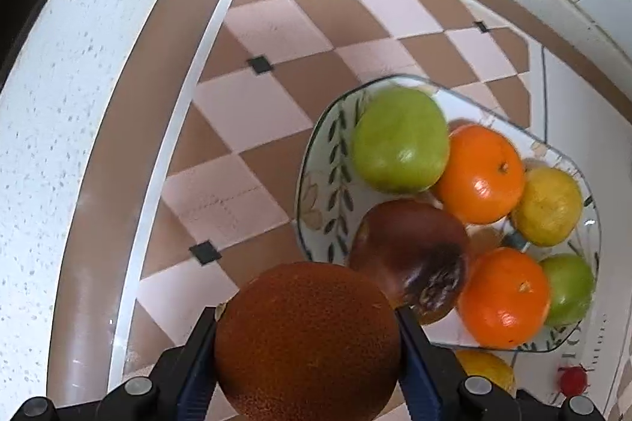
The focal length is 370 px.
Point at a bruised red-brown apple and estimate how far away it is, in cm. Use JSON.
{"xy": [408, 246], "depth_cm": 15.8}
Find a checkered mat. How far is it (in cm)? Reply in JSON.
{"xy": [243, 93], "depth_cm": 21.0}
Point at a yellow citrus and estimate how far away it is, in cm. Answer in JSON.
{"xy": [547, 207], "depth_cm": 20.0}
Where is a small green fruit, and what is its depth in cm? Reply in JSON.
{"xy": [568, 288], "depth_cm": 19.9}
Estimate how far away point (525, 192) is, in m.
0.21
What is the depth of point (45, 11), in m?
0.18
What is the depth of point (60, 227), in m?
0.18
